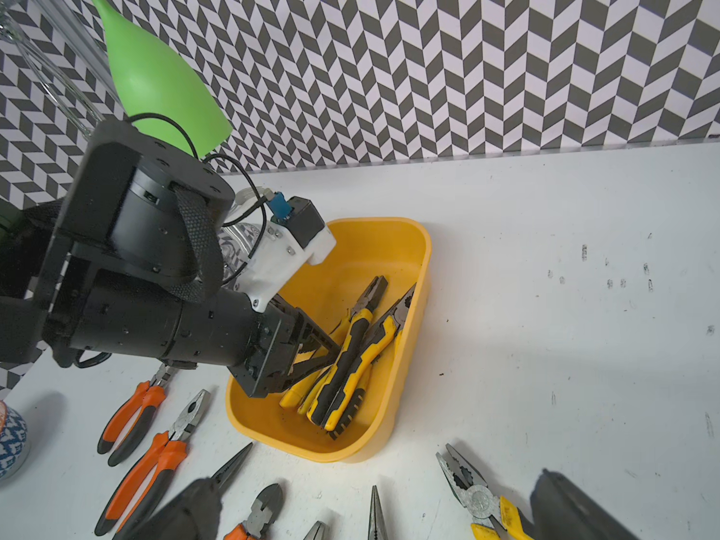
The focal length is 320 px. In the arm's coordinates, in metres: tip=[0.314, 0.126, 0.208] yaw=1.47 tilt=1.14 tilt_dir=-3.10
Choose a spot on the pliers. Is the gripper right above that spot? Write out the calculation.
Pliers: pixel (493, 510)
Going straight down, the gripper lands at: (436, 537)
Gap right in the image ≈ 0.045 m
Gap up in the image ≈ 0.014 m
Image right, in the arm's axes = (cos(yaw), sin(yaw)) = (cos(1.47), sin(1.47)) = (0.101, 0.995)
Image up, in the arm's axes = (-sin(yaw), cos(yaw)) = (-0.995, 0.101)
Move = gap right * image right + gap up * image up = 0.045 * (0.101, 0.995) + 0.014 * (-0.995, 0.101) = (-0.009, 0.046) m
Target = tip + move = (0.314, 0.126) + (-0.009, 0.046) = (0.305, 0.172) m
Distance to move = sqrt((-0.009)^2 + 0.046^2) = 0.047 m
Lined up (within 0.02 m)? 0.047 >= 0.02, so no
